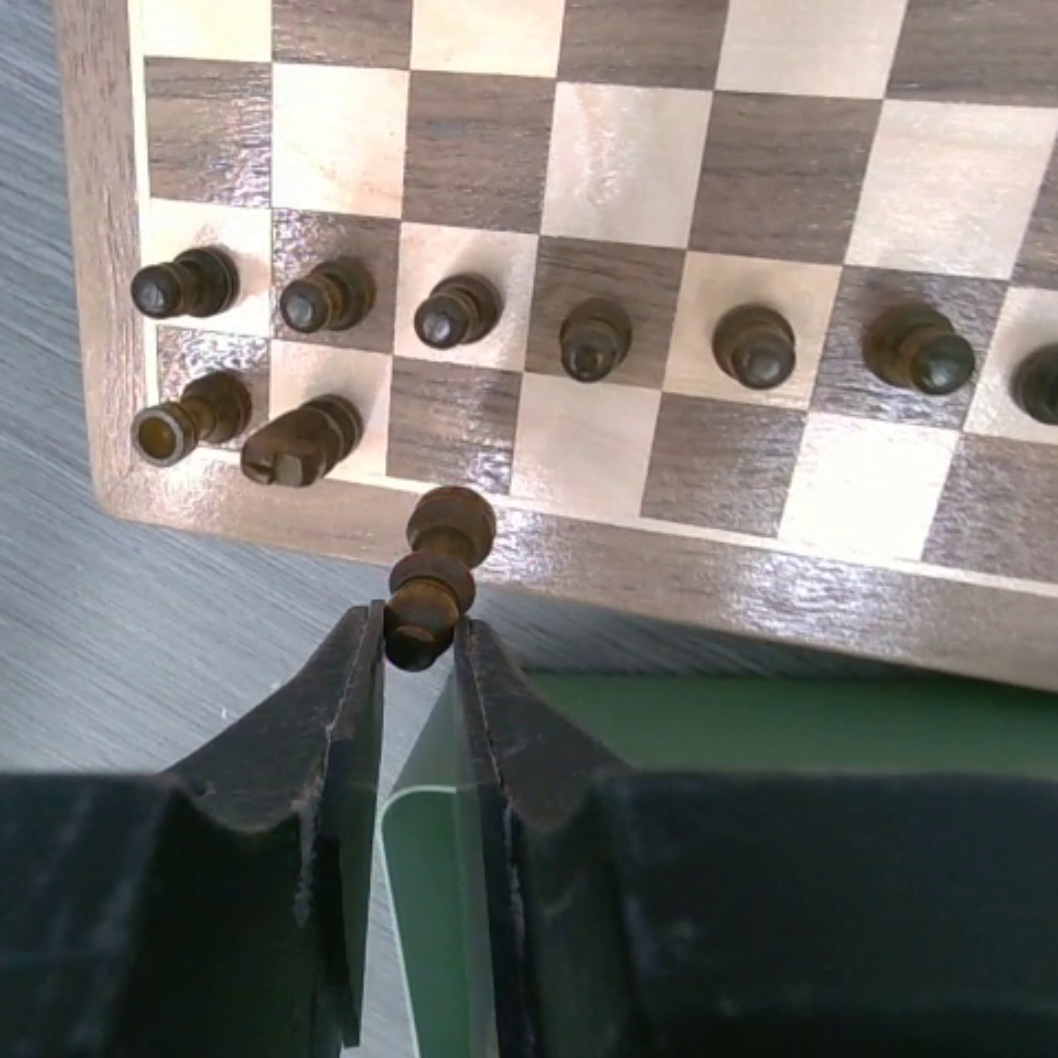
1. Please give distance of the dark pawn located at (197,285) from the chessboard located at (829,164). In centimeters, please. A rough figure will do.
approximately 13 centimeters
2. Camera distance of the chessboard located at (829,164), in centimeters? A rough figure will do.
approximately 16 centimeters
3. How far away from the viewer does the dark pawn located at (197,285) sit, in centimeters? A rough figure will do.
approximately 19 centimeters
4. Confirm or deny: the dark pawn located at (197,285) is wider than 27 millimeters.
no
